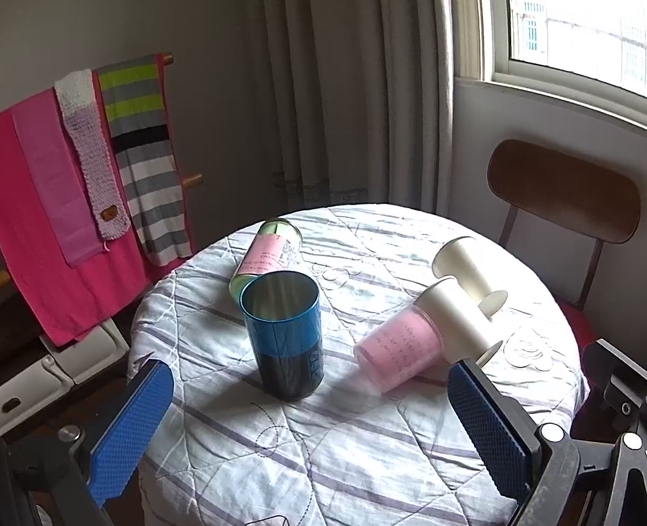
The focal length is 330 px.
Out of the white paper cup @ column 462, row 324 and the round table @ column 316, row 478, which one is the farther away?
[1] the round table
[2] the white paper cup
[2]
